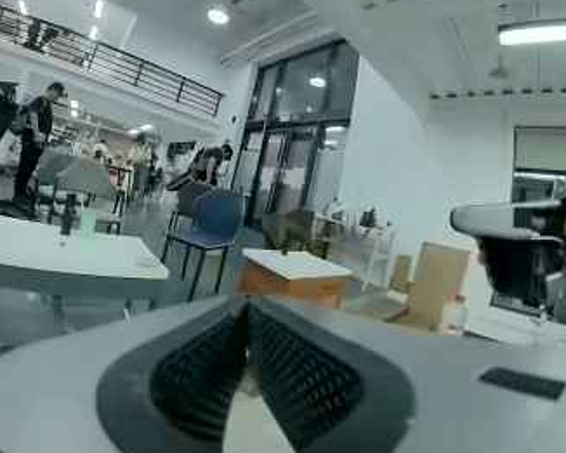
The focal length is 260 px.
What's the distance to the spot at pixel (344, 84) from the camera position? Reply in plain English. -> Approximately 461 centimeters.
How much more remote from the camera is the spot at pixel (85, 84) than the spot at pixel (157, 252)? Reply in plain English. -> Close to 178 centimeters.
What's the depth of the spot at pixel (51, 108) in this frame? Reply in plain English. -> Roughly 226 centimeters from the viewpoint.
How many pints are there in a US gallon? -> 8 pints
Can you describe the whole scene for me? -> This is a large, bright indoor room with white walls, tall dark-framed glass doors and a railed upper level. Several people are on the left side among chairs and tables, and a blue chair stands near the middle. In the foreground, dark gripper fingers with a textured inner surface are over a grey surface.
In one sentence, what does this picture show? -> It shows a gripper's view of a spacious indoor workspace with tables, chairs, people and tall glass doors.
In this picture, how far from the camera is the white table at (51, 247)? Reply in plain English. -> Depth: 73 centimeters.
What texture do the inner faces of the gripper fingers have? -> A grid of small raised bumps or holes
